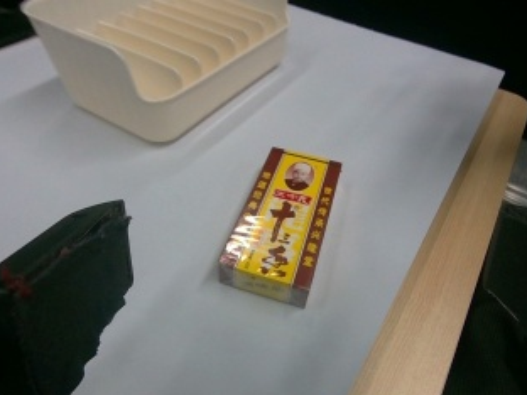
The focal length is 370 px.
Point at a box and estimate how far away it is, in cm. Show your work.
Pixel: (272, 248)
Opposite edges: (242, 211), (323, 236)
Size in pixels = sqrt((323 - 242)^2 + (236 - 211)^2) = 85 px
True size ≈ 5.7 cm
Distance = focal length * true size / size in pixels = 370 * 5.7 / 85 = 24.8 cm
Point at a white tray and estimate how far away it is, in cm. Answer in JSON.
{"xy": [157, 58], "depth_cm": 33.1}
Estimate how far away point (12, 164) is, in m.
0.299
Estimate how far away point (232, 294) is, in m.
0.235
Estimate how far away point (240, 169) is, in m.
0.313
